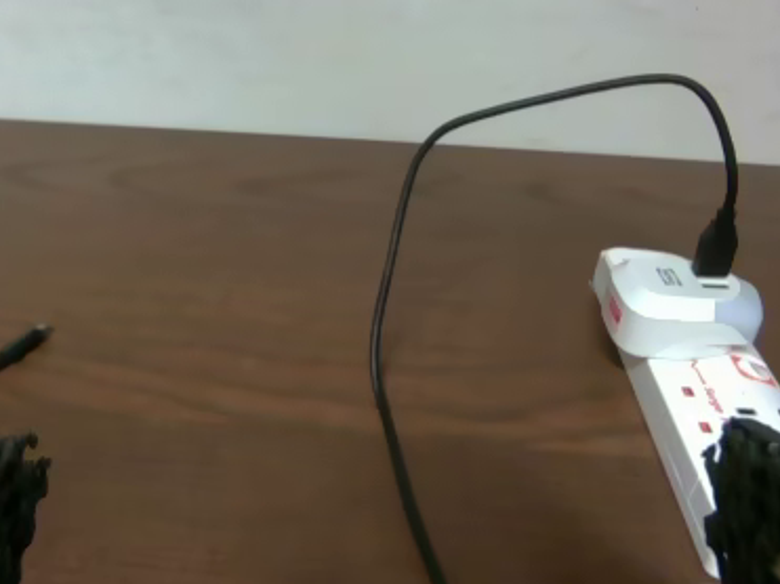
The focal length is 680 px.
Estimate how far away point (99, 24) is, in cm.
57.8
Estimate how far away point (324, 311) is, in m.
0.399
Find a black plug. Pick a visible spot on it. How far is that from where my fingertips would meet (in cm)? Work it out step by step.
Where the fingertips would meet: pixel (354, 497), depth ~ 9.5 cm
Black plug: pixel (713, 257), depth ~ 34.7 cm
Forward = object depth - fingertip depth = 34.7 - 9.5 = 25.2 cm
Right of the fingertips ~ 18.3 cm
Down from the fingertips ~ -3.0 cm
Distance = sqrt(forward**2 + right**2 + down**2) = sqrt(25.2**2 + 18.3**2 + (-3.0)**2) = 31.3 cm
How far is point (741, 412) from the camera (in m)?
0.304
